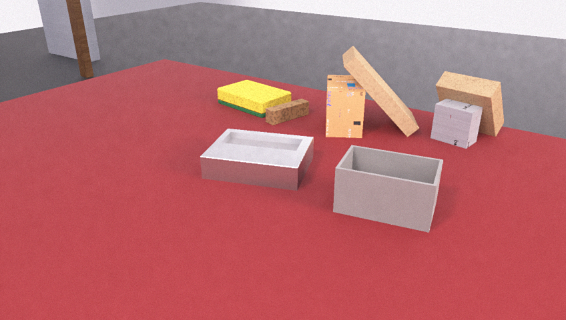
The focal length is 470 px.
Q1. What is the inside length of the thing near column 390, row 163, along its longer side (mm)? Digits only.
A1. 87

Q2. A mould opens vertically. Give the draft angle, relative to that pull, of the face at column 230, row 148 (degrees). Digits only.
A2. 90

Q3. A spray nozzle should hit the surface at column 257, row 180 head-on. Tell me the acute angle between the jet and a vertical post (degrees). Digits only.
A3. 90

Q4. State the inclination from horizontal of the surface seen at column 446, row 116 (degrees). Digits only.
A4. 90

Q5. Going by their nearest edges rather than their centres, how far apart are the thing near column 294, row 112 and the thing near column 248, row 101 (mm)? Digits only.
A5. 17

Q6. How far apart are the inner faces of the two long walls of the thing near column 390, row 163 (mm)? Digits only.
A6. 52

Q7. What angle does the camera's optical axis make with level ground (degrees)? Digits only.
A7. 26

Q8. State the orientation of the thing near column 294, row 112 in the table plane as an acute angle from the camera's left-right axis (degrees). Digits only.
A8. 39

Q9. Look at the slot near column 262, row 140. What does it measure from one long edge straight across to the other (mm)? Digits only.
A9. 34

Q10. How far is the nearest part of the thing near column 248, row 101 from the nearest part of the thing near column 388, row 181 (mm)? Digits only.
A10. 232

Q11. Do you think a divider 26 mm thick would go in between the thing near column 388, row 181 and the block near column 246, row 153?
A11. Yes.

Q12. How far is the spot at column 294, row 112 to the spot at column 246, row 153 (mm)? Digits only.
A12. 189

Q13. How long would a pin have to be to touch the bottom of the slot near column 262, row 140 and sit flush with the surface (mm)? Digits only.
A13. 8

